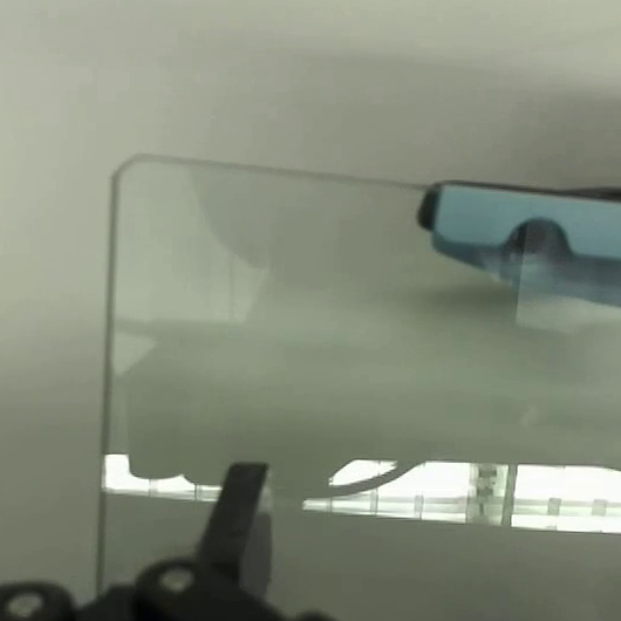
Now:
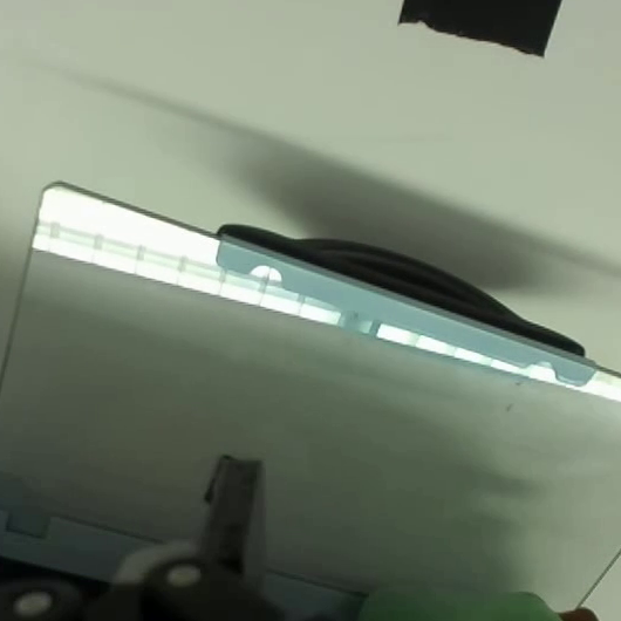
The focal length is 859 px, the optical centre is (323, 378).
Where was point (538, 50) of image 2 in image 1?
out of view
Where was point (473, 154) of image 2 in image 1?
out of view
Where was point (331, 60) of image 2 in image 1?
out of view
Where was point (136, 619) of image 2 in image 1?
on the gripper
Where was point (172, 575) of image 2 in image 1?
on the gripper
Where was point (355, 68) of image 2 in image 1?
out of view
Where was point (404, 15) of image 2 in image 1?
out of view
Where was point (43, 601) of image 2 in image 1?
on the gripper
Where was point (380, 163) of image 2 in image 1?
out of view
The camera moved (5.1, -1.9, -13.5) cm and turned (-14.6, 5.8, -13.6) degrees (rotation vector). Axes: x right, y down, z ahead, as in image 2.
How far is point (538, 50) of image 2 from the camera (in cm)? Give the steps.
Same point in image 1: out of view, so can't triangulate
Depth ≈ 28.6 cm
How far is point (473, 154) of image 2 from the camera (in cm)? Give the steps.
Same point in image 1: out of view, so can't triangulate
Depth ≈ 30.3 cm
